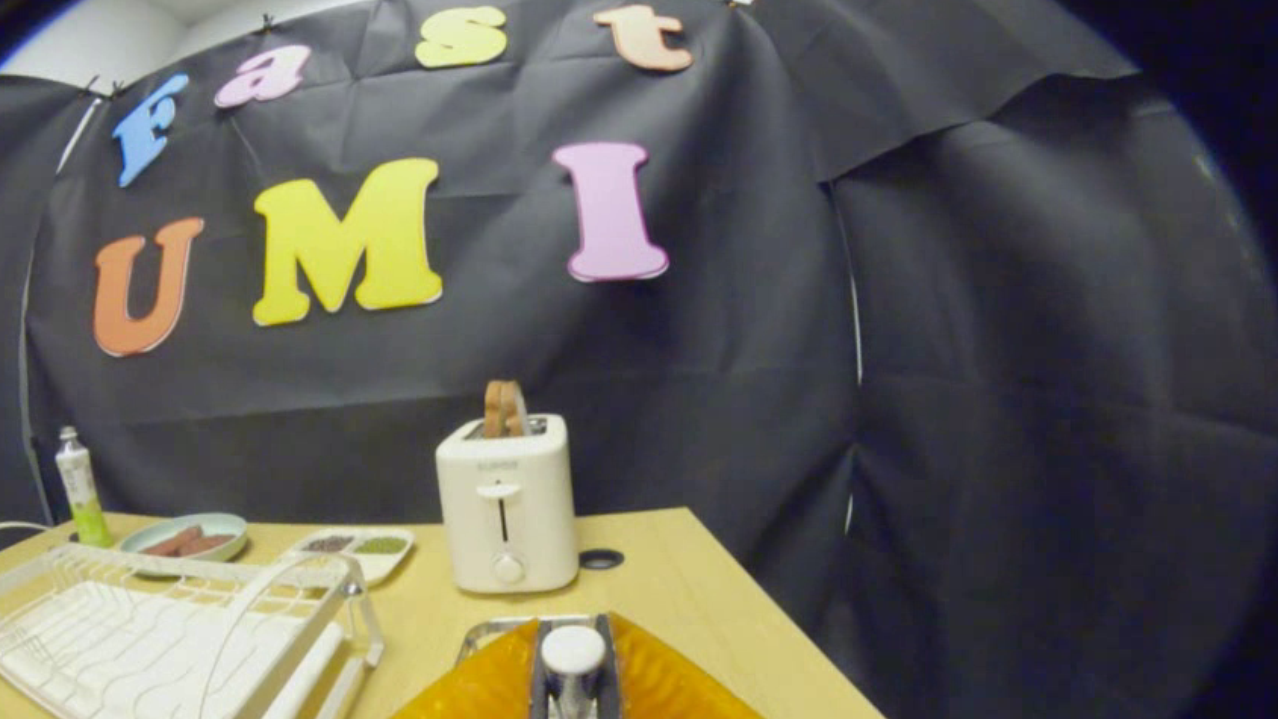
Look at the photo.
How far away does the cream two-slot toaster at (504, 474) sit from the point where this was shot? Roughly 16.7 in from the viewpoint.
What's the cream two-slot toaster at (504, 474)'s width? Looks like 4.7 in.
